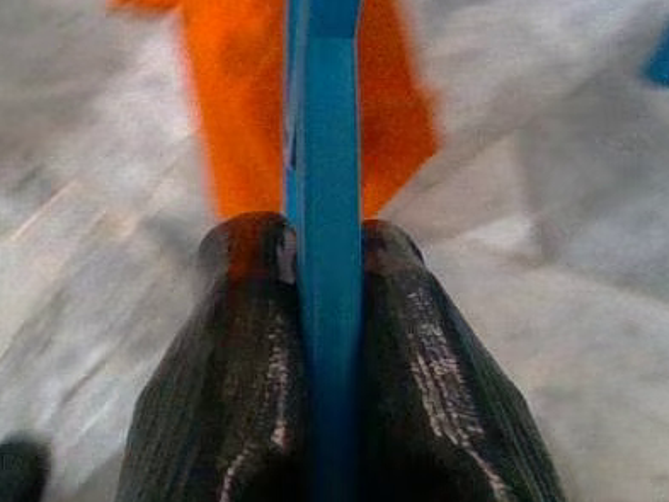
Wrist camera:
Quick sanity check: the spot at pixel (617, 148) more than 60 cm out from the camera? Return a boolean.
=> True
How far from the spot at pixel (640, 419) is the spot at pixel (154, 79) (cm)? Number only.
=> 67.4
Does the spot at pixel (43, 402) lie beyond 39 cm of the camera? Return a boolean.
=> True
For the log: distance between the spot at pixel (647, 235) and the spot at pixel (43, 402) (cm)? Number only.
=> 70.0
please estimate depth for the spot at pixel (344, 400)
Measure in cm. Number only.
=> 6.7
Estimate the true distance between the spot at pixel (344, 400) and the spot at pixel (617, 148). Measure in cm. Number only.
=> 88.5
